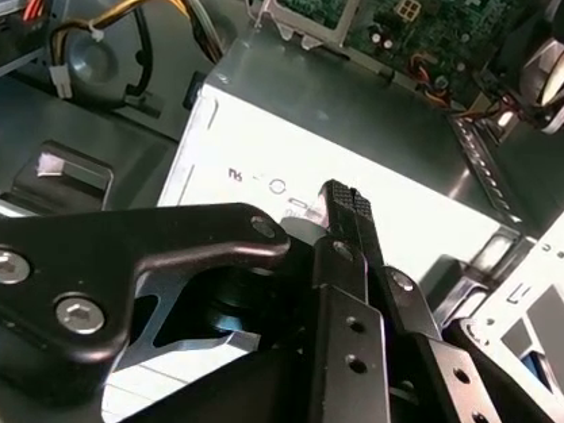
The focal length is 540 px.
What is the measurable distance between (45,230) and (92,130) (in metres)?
0.272

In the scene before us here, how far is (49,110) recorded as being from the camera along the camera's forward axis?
33.8 centimetres

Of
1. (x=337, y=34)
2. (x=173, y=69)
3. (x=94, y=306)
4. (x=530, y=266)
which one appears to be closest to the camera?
(x=94, y=306)

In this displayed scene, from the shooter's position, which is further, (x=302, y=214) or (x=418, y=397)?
(x=302, y=214)

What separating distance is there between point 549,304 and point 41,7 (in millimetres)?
367

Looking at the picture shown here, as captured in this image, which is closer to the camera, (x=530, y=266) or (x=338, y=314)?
(x=338, y=314)

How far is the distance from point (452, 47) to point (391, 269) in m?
0.226

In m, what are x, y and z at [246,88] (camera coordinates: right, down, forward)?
(-0.013, -0.047, 0.212)

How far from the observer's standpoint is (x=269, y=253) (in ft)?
0.360

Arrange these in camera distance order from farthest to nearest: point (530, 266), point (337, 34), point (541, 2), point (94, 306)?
point (337, 34) → point (541, 2) → point (530, 266) → point (94, 306)

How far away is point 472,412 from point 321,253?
0.048 meters

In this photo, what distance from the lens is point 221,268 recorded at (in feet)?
0.350

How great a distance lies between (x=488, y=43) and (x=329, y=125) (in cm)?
15.0

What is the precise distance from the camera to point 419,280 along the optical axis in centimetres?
22.8

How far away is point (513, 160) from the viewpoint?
0.272 meters

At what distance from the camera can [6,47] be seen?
0.290 m

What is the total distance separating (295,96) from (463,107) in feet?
0.473

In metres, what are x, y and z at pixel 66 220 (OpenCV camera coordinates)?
(-0.035, 0.002, 0.089)

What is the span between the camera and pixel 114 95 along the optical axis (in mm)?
358

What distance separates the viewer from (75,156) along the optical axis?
22.1 centimetres

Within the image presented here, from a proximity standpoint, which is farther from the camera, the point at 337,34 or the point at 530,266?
the point at 337,34

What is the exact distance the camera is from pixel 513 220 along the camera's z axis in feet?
0.719

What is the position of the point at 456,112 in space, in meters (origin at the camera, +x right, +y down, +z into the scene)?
(0.106, -0.060, 0.325)
